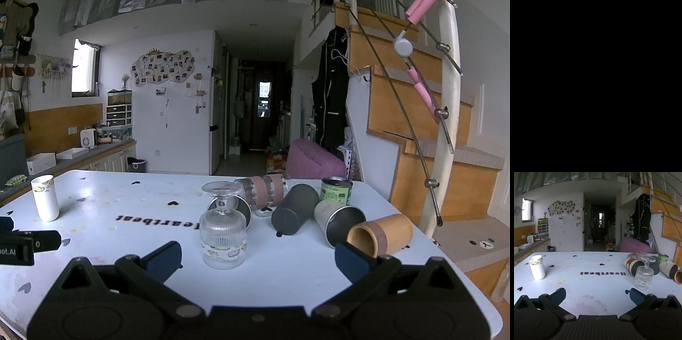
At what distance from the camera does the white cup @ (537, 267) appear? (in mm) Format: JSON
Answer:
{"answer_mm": 343}
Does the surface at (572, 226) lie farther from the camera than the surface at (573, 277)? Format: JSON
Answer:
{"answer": true}
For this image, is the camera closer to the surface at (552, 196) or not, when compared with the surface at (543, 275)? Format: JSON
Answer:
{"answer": false}
